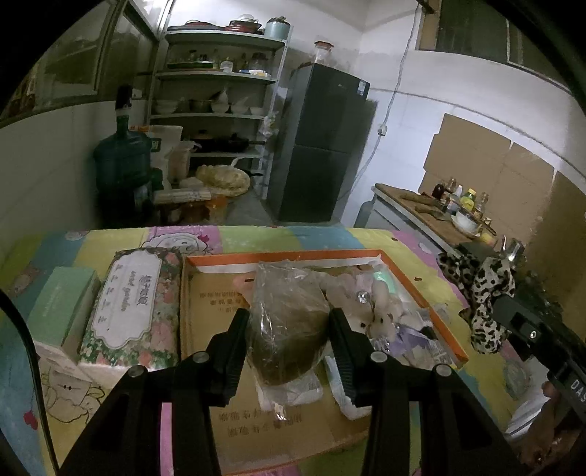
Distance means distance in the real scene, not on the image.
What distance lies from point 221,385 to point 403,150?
6.345 feet

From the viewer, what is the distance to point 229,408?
0.15 m

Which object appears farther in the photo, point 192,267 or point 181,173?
point 181,173

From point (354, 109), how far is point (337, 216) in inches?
45.57

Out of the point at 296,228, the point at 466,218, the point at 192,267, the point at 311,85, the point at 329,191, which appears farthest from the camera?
the point at 329,191

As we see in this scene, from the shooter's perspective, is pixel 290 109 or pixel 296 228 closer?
pixel 296 228

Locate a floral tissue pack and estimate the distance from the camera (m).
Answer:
(127, 304), 0.145 m

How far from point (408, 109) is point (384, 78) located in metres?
0.48

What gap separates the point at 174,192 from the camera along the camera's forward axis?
2.695 ft

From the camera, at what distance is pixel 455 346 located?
21.1cm

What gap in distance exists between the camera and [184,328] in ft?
0.58

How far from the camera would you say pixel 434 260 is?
0.44 meters

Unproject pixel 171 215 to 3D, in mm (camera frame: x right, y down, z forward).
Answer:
(-497, -167, 829)

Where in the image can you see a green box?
[62,307]

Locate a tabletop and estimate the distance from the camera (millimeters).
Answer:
(322,237), 416 millimeters

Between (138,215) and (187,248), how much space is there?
0.66 meters

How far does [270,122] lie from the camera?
62.50 inches

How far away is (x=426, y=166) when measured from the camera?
1324 mm

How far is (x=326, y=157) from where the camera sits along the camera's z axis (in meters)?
1.83

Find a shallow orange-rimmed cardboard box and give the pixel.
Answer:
(425, 298)

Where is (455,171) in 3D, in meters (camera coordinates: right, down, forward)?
(1.077, -0.550, 1.103)
